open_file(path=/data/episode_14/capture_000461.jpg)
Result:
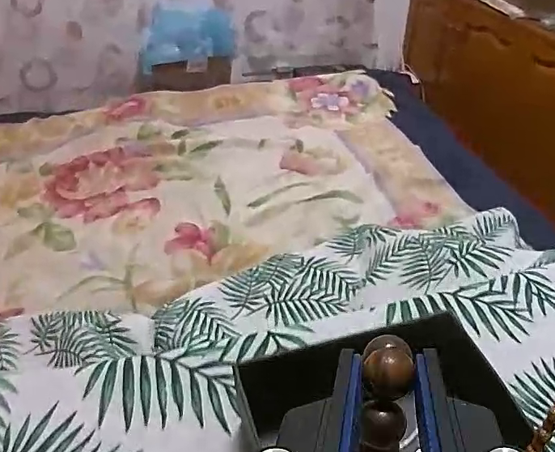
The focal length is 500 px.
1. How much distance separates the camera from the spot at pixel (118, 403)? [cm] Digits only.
28.6
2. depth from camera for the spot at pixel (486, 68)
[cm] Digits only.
164.9
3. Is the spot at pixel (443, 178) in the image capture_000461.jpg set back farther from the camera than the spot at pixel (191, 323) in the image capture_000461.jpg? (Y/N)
Y.
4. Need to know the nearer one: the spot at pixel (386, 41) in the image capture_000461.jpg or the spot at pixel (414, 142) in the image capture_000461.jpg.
spot at pixel (414, 142) in the image capture_000461.jpg
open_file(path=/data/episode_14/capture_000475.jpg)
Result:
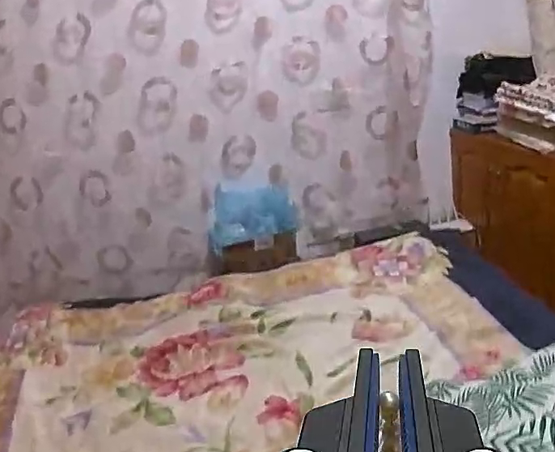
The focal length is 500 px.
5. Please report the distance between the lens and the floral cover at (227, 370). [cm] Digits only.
109.3
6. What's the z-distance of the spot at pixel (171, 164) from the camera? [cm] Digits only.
204.9
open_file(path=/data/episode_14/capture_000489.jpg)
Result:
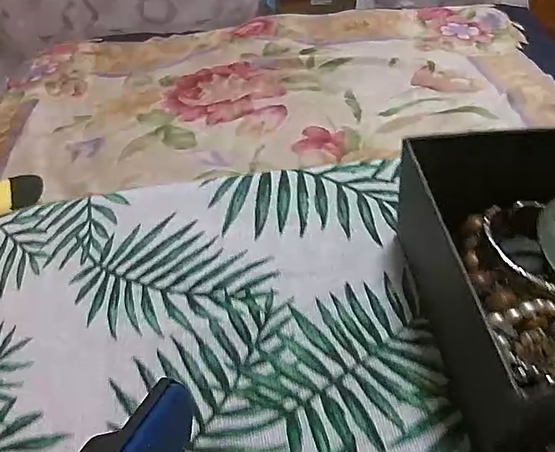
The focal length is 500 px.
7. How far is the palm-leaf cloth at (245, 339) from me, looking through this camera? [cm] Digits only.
21.1
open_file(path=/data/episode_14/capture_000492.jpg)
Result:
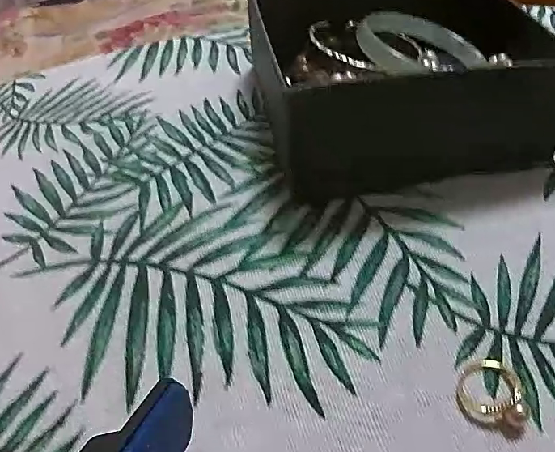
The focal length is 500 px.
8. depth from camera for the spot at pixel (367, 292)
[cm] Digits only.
17.3
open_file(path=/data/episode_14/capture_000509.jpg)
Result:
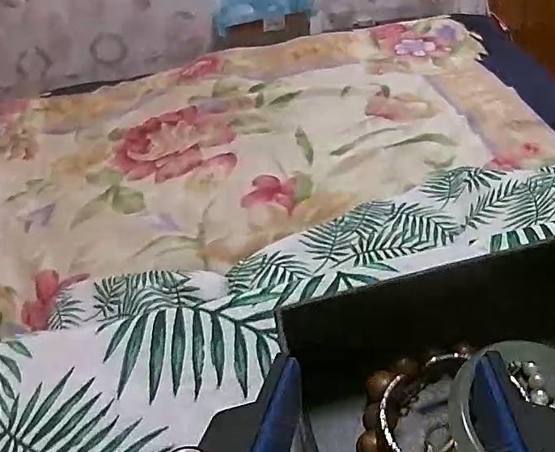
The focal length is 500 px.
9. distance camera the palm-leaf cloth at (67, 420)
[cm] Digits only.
21.9
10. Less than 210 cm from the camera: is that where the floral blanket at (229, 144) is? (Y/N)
Y.
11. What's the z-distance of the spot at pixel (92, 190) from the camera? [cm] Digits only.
90.5
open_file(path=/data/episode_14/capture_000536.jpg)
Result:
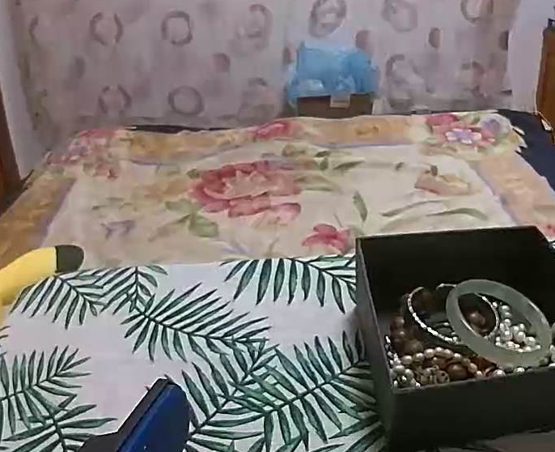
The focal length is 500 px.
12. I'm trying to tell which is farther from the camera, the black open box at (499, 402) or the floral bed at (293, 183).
floral bed
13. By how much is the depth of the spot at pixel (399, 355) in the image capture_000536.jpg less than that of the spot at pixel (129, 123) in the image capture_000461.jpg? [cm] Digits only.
93.4
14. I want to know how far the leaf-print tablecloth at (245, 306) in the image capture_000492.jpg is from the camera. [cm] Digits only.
17.4
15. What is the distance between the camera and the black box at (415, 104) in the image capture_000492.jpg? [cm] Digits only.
17.4
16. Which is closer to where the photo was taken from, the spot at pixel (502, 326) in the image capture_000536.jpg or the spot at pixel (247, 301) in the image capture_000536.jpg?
spot at pixel (502, 326) in the image capture_000536.jpg
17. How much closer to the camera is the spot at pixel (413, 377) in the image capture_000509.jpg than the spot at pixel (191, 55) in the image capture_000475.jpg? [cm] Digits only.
176.0
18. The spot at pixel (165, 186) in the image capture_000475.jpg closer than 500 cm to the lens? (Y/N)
Y.
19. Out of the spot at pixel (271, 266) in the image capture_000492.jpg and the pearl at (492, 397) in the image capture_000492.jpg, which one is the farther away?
spot at pixel (271, 266) in the image capture_000492.jpg
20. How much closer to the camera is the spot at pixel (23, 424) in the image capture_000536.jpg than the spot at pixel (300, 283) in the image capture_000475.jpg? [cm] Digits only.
115.3
